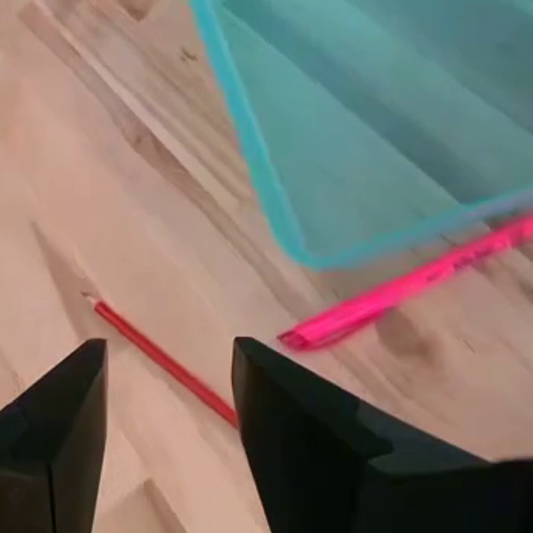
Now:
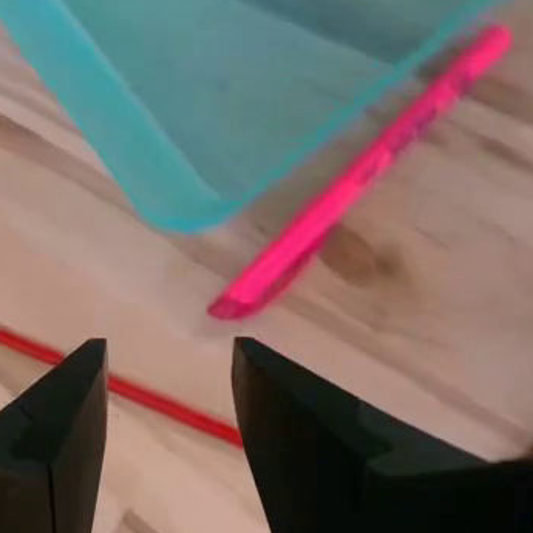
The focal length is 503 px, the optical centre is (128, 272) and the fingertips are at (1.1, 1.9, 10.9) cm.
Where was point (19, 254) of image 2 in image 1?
[139, 250]
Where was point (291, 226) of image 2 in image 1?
[360, 297]
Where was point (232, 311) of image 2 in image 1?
[295, 343]
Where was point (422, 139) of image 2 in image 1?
[477, 268]
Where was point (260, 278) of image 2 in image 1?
[324, 326]
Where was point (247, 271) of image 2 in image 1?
[316, 319]
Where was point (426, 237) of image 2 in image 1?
[460, 338]
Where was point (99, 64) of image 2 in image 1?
[255, 137]
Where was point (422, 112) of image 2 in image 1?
[482, 246]
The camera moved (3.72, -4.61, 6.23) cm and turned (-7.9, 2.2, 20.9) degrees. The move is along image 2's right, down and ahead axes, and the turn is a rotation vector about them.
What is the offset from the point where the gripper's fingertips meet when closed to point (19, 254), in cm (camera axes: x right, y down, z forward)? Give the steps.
In image 1: (139, 250)
Lens distortion: small
With the camera's turn undone = (139, 250) rotated by (7.9, -2.2, -20.9) degrees = (99, 182)
Parallax in x = 99 - 19 = 80 px
Pixels from centre = 99 - 128 = -29 px
Depth = (focal length × move right - pixels from centre × move ahead) / parallax = (503 × 3.72 - (-29) × 6.23) / 80 = (1871.16 - (-180.67)) / 80 = 2051.83 / 80 = 25.6 cm
Right of the camera = (x - centre x) × depth / focal length = (19 - 128) × 25.6 / 503 = -5.5 cm
Down from the camera = (y - centre y) × depth / focal length = (254 - 272) × 25.6 / 503 = -0.9 cm
Offset = (right, down, depth) - fingertips = (-5.5, -0.9, 25.6) - (1.1, 1.9, 10.9) = (-6.6, -2.8, 14.7) cm
Is that point where the fingertips would close? no
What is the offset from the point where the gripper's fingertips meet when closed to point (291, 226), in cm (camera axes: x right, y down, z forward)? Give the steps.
In image 1: (360, 297)
Lens distortion: small
With the camera's turn undone = (360, 297) rotated by (7.9, -2.2, -20.9) degrees = (322, 148)
Parallax in y = 148 - 226 = -78 px
Pixels from centre = 148 - 272 = -124 px
Depth = (focal length × move down - pixels from centre × move ahead) / parallax = (503 × (-4.61) - (-124) × 6.23) / (-78) = (-2318.83 - (-772.52)) / (-78) = -1546.31 / (-78) = 19.8 cm
Right of the camera = (x - centre x) × depth / focal length = (291 - 128) × 19.8 / 503 = 6.4 cm
Down from the camera = (y - centre y) × depth / focal length = (226 - 272) × 19.8 / 503 = -1.8 cm
Offset = (right, down, depth) - fingertips = (6.4, -1.8, 19.8) - (1.1, 1.9, 10.9) = (5.3, -3.7, 8.9) cm
Is that point where the fingertips would close? no
